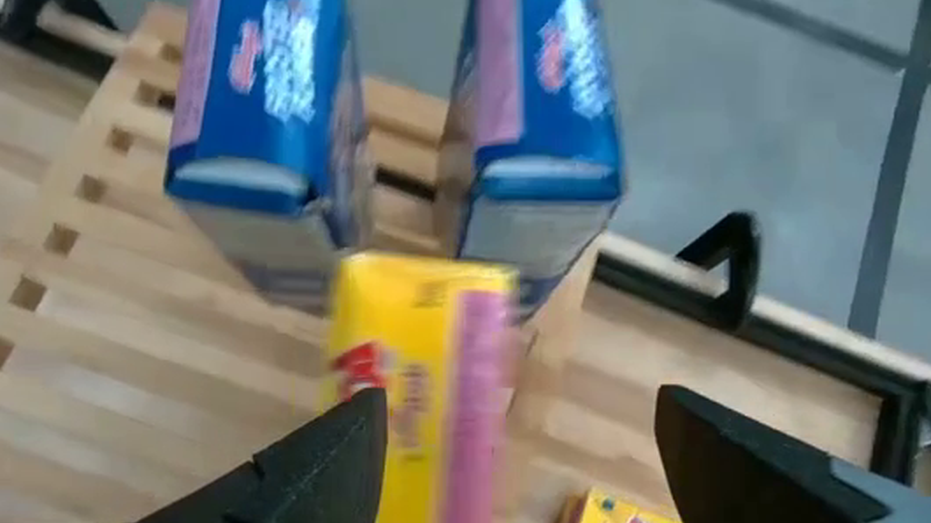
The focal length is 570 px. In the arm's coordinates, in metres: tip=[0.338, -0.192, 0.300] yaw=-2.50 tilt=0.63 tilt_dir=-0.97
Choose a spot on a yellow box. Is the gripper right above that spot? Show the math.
Yellow box: pixel (420, 408)
Spot straight below the gripper: (484, 443)
Offset right in the image ≈ -0.021 m
Offset up in the image ≈ 0.001 m
Image right, in the arm's axes = (cos(yaw), sin(yaw)) = (cos(-2.50), sin(-2.50)) = (-0.801, -0.598)
Image up, in the arm's axes = (-sin(yaw), cos(yaw)) = (0.598, -0.801)
Move = offset right · image right + offset up · image up = -0.021 · (-0.801, -0.598) + 0.001 · (0.598, -0.801) = (0.017, 0.012) m
New position = tip + move = (0.338, -0.192) + (0.017, 0.012) = (0.355, -0.180) m
Distance to move = √(0.017² + 0.012²) = 0.021 m
Lined up (within 0.02 m)? 0.021 ≥ 0.02, so no
